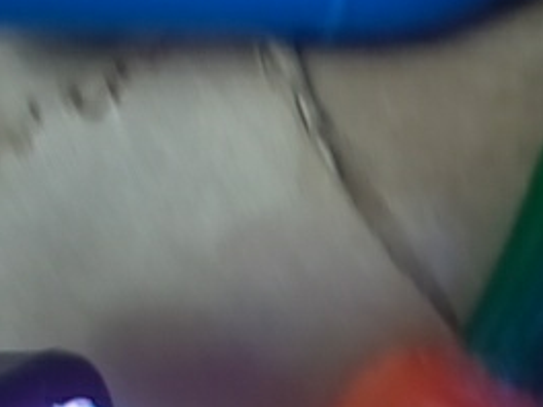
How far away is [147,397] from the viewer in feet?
0.352

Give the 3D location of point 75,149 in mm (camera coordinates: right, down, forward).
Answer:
(-30, -8, 108)

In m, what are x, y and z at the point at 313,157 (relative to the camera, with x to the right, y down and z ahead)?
(0.006, -0.007, 0.105)

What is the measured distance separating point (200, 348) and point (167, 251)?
16mm

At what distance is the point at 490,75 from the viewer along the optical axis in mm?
102

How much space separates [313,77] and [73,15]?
0.128ft

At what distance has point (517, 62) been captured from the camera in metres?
0.102

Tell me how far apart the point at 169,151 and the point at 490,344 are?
0.181 ft

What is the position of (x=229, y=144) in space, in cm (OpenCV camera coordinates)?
(-0.7, -0.9, 10.6)

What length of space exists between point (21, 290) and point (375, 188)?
0.057 metres

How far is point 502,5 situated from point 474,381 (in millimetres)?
58

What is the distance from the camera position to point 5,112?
0.109 m

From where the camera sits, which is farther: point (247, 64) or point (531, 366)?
point (247, 64)

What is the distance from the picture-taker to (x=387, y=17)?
82 mm

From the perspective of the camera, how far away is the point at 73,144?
4.26 inches

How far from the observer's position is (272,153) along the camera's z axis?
0.105 meters

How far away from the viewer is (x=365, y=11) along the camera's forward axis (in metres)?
0.081

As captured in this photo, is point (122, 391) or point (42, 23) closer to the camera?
point (42, 23)

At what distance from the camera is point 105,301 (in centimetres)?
10.8

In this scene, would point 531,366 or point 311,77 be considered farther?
point 311,77
